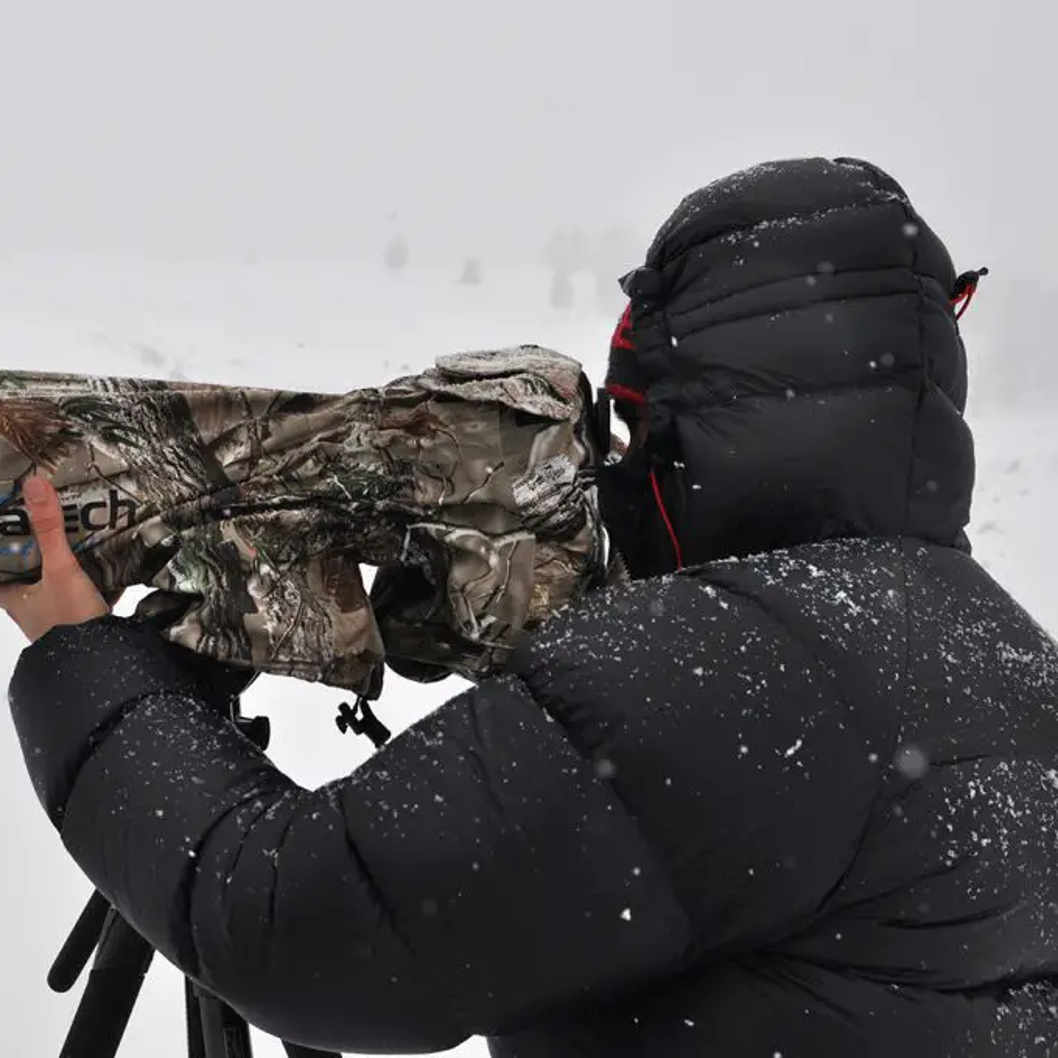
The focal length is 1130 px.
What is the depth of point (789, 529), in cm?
82.8
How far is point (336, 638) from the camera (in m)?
0.95
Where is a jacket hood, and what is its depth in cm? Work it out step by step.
Position in the image: (791, 372)
Endpoints: (747, 553), (845, 161)
Apparent span = √((845 - 747)² + (553 - 161)²) = 404 px
Actual span ≈ 30.7 cm
Distance from the camera = focal length × actual span / apparent span = 1130 × 30.7 / 404 = 85.9 cm
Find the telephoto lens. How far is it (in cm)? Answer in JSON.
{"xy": [193, 500], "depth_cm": 98.0}
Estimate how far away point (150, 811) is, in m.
0.76
